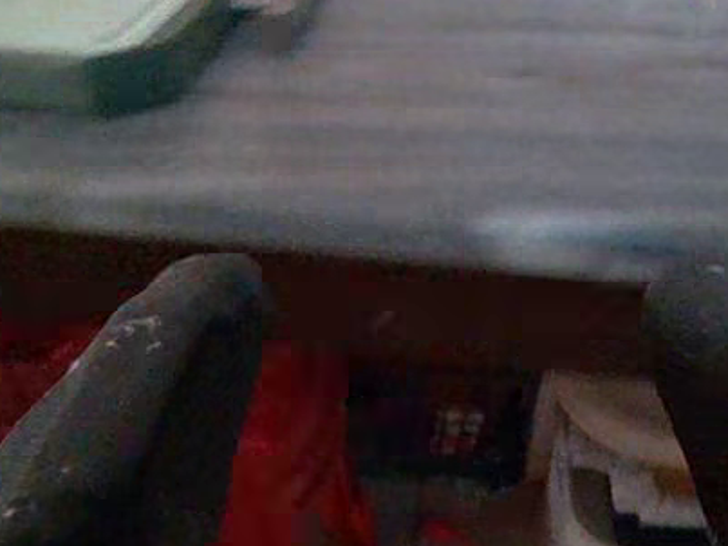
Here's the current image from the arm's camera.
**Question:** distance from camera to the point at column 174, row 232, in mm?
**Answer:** Depth: 214 mm.

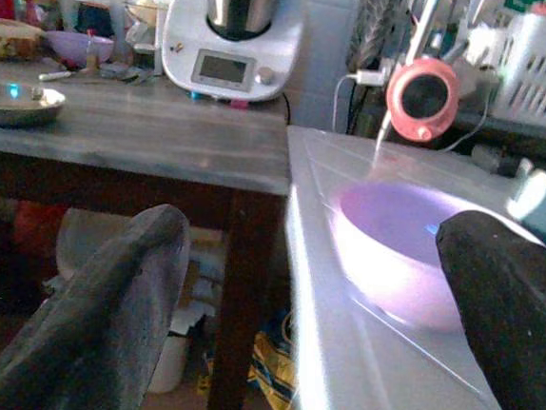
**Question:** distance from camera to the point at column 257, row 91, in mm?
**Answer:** Depth: 751 mm.

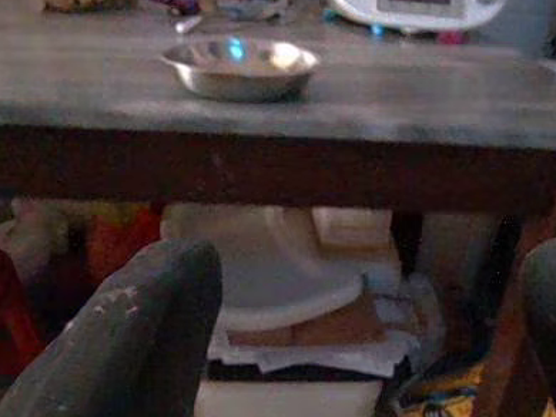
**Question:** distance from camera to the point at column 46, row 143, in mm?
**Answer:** Depth: 450 mm.

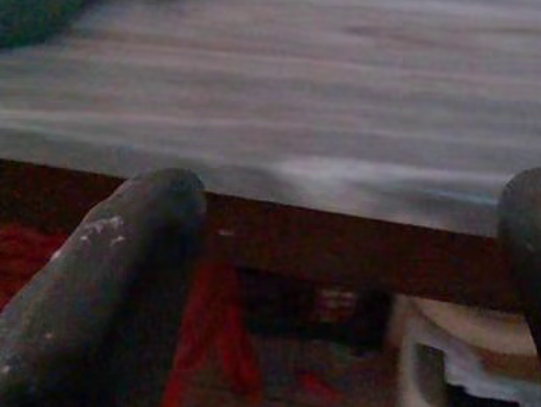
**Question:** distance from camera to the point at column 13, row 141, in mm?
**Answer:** Depth: 188 mm.

